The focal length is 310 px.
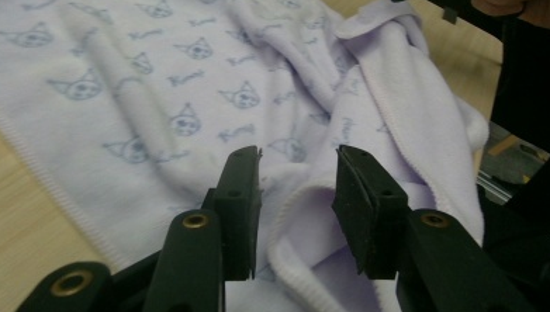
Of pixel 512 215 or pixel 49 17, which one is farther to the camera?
pixel 512 215

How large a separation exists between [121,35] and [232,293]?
0.207 metres

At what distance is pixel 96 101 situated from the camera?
0.188m

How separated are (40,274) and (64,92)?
4.36 inches

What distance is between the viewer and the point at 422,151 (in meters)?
0.185

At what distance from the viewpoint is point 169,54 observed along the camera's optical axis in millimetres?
233

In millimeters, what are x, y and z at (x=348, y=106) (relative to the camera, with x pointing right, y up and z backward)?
(50, 34, -211)

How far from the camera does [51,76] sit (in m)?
0.194

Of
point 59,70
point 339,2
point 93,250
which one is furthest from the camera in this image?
point 339,2

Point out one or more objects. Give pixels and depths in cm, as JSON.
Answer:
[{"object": "folded hem", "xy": [297, 215], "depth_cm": 14.8}]

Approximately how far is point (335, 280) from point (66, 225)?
136 millimetres

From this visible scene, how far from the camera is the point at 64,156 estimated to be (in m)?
0.165

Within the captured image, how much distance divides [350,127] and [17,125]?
197mm

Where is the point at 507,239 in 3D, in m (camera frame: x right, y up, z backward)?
(0.228, -0.082, -0.303)

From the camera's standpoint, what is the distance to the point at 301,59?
10.08 inches

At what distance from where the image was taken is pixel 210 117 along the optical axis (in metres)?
0.209

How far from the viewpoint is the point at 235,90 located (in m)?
0.230

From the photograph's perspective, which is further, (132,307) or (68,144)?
(68,144)
